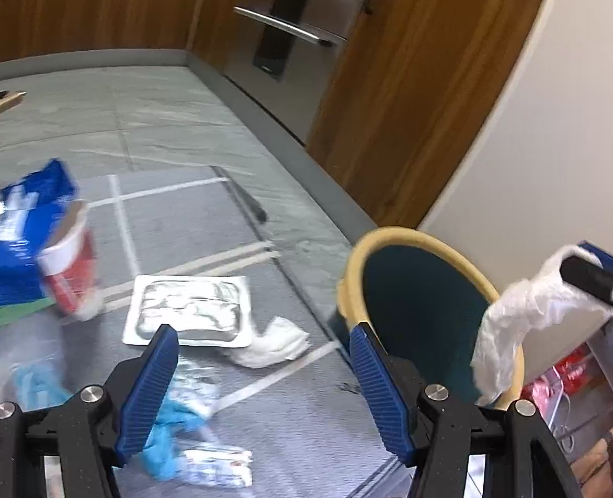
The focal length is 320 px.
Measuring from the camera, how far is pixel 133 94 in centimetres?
100.5

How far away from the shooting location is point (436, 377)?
441 mm

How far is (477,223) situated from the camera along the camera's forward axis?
0.419 metres

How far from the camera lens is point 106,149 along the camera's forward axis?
71.6cm

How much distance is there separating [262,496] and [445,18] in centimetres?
72.5

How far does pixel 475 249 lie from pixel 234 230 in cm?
34.0

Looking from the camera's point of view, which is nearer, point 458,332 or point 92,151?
point 458,332

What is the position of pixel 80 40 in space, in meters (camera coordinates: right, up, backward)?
(-0.982, 0.967, -0.957)

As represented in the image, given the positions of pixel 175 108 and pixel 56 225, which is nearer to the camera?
pixel 56 225

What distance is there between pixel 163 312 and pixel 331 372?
0.146 m

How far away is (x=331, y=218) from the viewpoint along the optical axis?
825mm

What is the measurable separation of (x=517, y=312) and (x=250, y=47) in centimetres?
109.7

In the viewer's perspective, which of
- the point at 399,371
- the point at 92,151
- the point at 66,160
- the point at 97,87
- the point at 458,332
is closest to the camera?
the point at 399,371

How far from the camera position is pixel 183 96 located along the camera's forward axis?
1108 millimetres

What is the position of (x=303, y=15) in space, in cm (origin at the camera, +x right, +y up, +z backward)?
(1.3, 64.5, -72.6)

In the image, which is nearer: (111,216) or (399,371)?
(399,371)

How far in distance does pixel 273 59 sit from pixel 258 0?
269 mm

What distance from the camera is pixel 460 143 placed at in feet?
1.685

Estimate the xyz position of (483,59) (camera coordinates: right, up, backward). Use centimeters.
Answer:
(32.0, 32.5, -42.9)

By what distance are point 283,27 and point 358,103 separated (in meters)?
0.333

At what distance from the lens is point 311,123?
31.63 inches

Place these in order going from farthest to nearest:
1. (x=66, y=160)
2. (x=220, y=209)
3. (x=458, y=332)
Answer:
(x=66, y=160) → (x=458, y=332) → (x=220, y=209)

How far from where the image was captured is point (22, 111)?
0.706 metres
